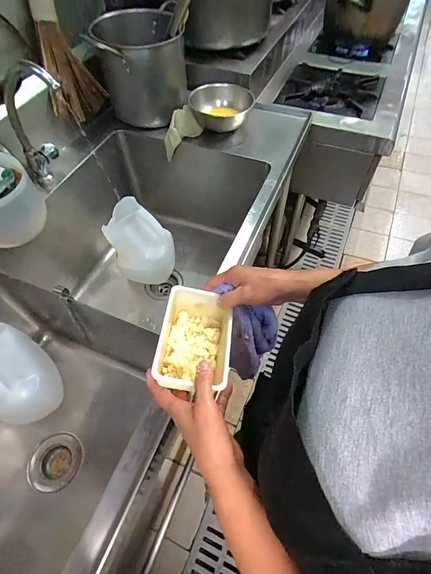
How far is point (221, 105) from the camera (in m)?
0.820
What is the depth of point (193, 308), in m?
0.400
